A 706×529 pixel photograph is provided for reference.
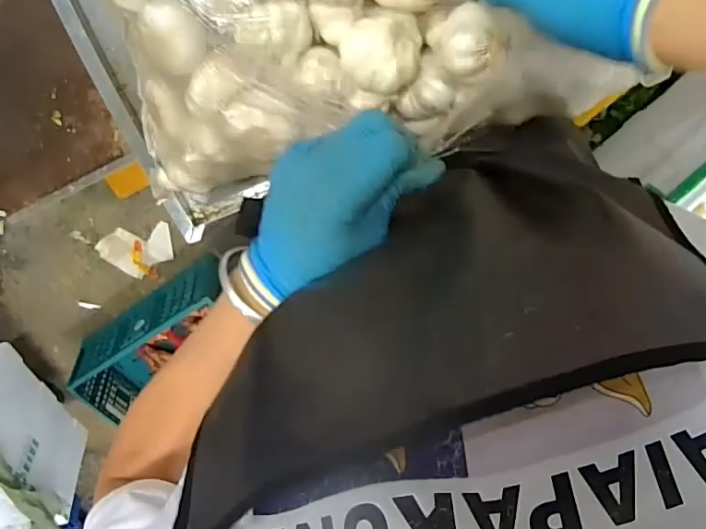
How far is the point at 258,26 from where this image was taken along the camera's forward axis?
360 millimetres

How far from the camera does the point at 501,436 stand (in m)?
0.188

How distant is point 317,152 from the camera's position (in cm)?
30.5

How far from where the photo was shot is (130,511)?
27.5 cm

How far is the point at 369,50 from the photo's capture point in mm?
361

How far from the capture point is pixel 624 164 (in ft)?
2.496

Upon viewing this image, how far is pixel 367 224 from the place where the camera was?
304 mm

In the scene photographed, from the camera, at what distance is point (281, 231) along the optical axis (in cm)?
31.9
